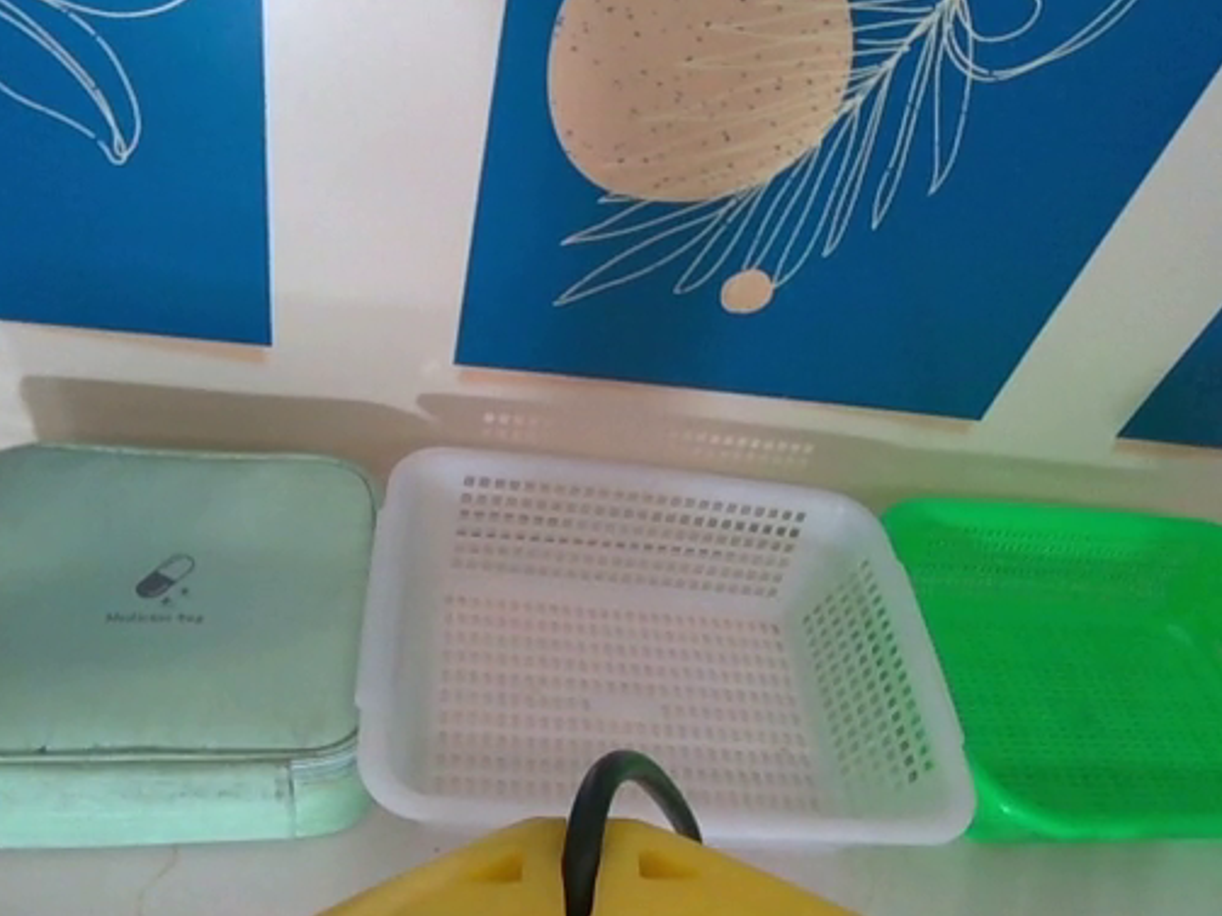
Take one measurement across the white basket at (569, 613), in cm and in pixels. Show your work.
True size ~ 35.2 cm
Opposite edges: (366, 632), (936, 665)
Size in pixels = sqrt((936 - 366)**2 + (665 - 632)**2) = 571 px
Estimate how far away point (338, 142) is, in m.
0.545
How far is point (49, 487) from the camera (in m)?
0.574
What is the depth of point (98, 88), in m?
0.512
